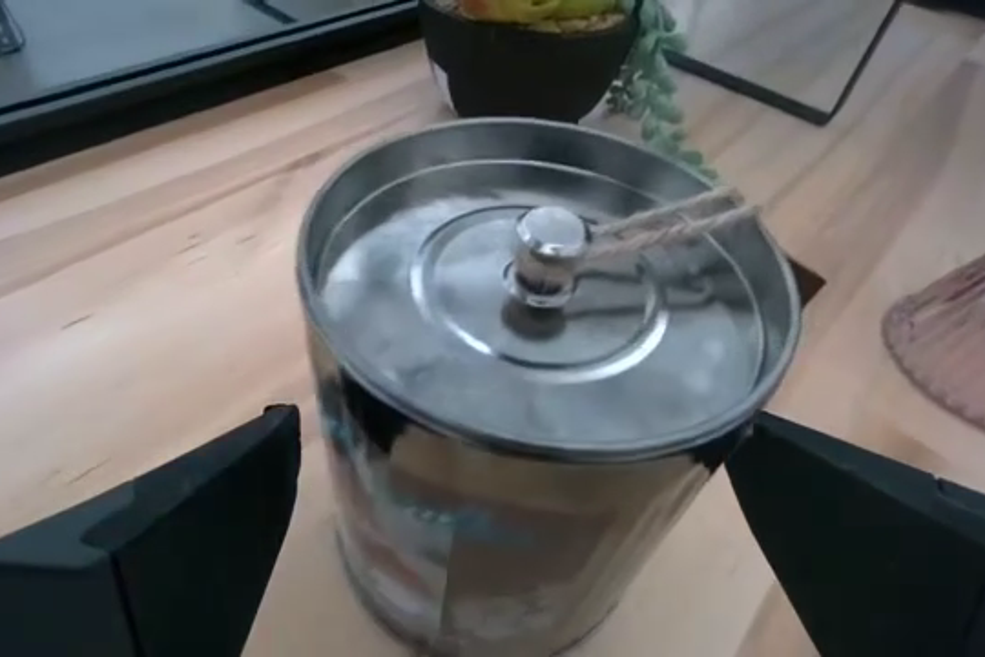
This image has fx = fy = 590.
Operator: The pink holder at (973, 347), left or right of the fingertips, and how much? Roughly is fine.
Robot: 16 centimeters to the right
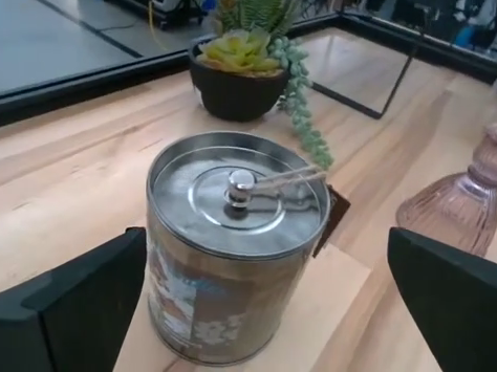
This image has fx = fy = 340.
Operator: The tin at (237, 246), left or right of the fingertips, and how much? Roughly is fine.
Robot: 1 centimeter to the left
